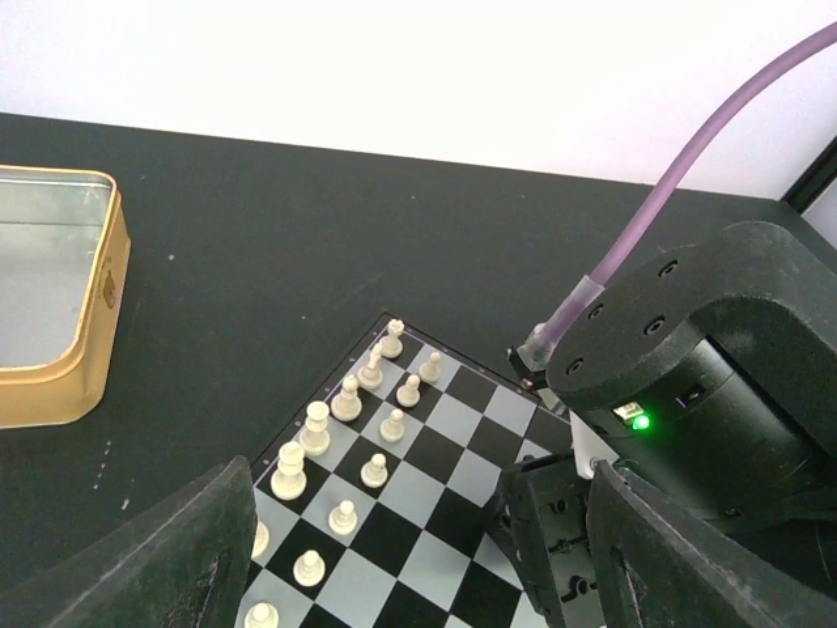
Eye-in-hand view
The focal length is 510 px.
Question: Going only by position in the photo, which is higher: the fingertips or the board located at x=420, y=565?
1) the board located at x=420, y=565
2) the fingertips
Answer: 2) the fingertips

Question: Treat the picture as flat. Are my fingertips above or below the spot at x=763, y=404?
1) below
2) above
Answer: 1) below

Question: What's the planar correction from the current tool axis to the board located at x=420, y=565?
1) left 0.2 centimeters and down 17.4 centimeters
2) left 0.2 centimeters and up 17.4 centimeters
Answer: 1) left 0.2 centimeters and down 17.4 centimeters

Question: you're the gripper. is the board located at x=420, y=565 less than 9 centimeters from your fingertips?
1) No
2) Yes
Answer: 1) No

